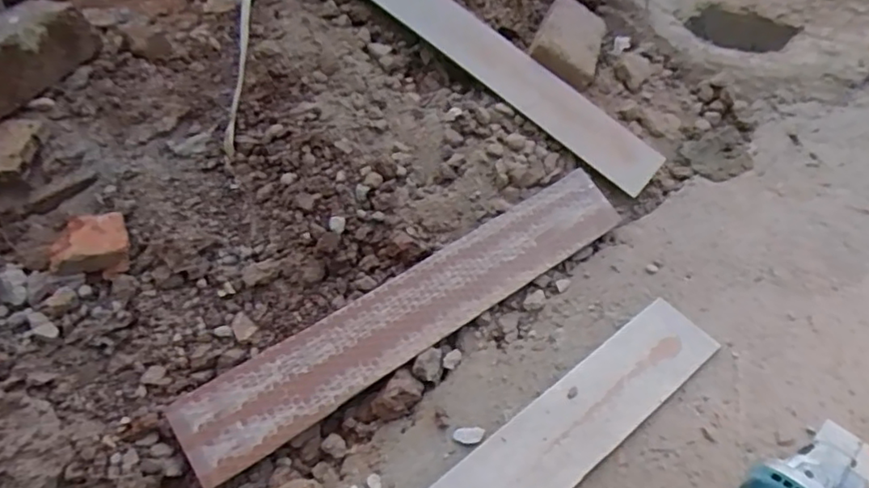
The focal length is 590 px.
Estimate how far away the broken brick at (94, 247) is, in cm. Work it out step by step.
Endpoints: (50, 247), (129, 247)
Actual size ≈ 8.8 cm
Apparent size = 129 − 50 = 79 px
Distance from the camera = focal length × actual size ÷ apparent size = 590 × 8.8 ÷ 79 = 65.7 cm
